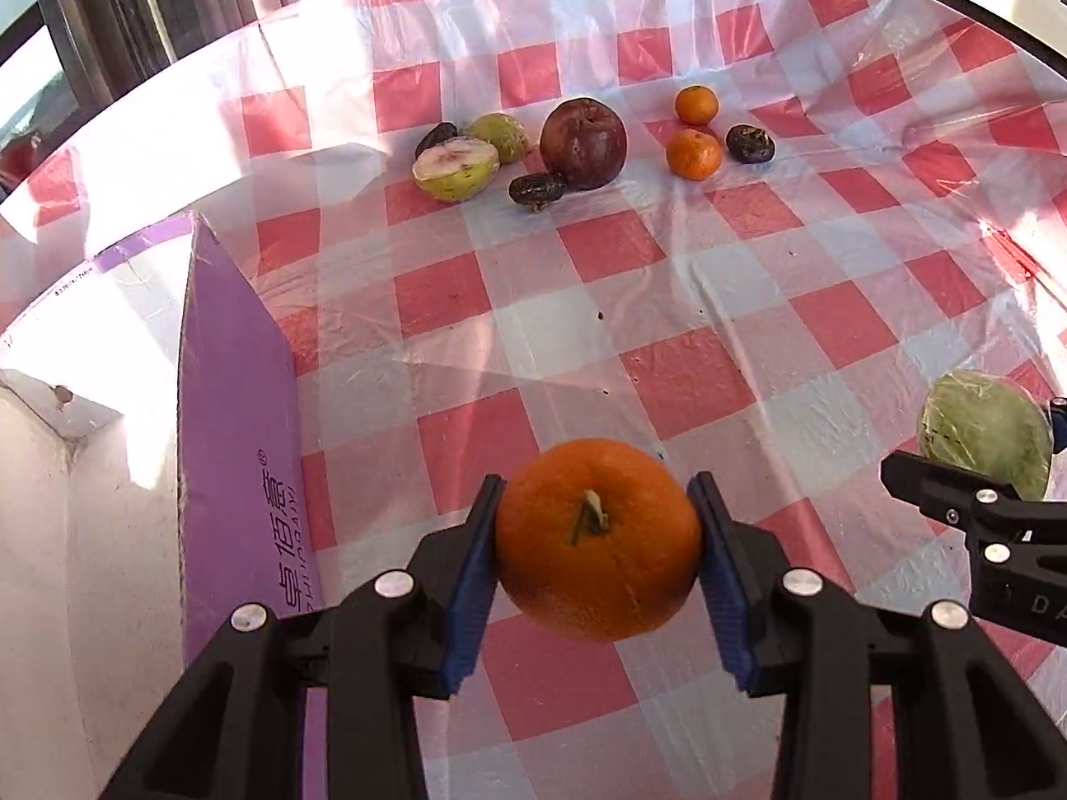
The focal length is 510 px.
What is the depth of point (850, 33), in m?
0.36
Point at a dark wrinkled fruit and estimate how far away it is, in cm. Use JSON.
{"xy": [747, 142], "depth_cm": 36.8}
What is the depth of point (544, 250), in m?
0.32
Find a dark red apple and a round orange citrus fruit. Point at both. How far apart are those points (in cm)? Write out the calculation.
Dark red apple: pixel (582, 142), depth ≈ 32.3 cm
Round orange citrus fruit: pixel (596, 536), depth ≈ 8.8 cm
Offset across the image ≈ 18.2 cm
Depth offset = 32.3 − 8.8 = 23.5 cm
Total distance = √(offset across the image² + depth offset²) = √(18.2² + 23.5²) = 29.7 cm
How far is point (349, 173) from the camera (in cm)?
36.4
